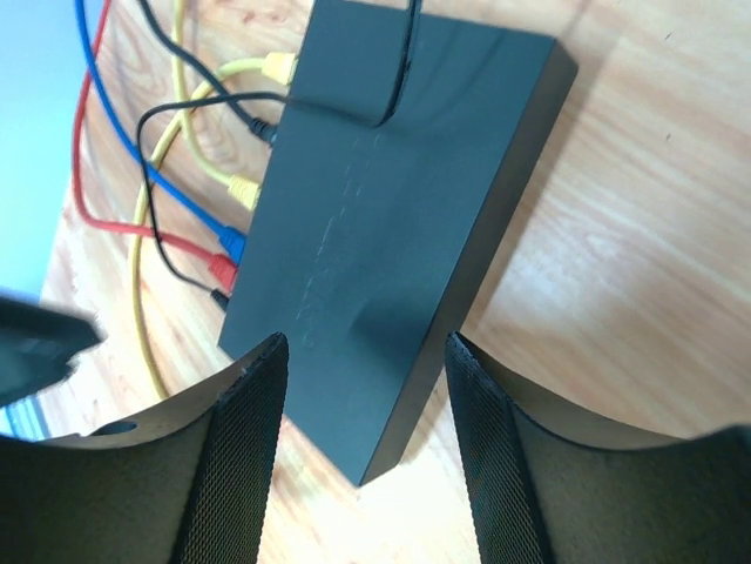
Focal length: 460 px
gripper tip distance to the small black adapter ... 4.1 centimetres.
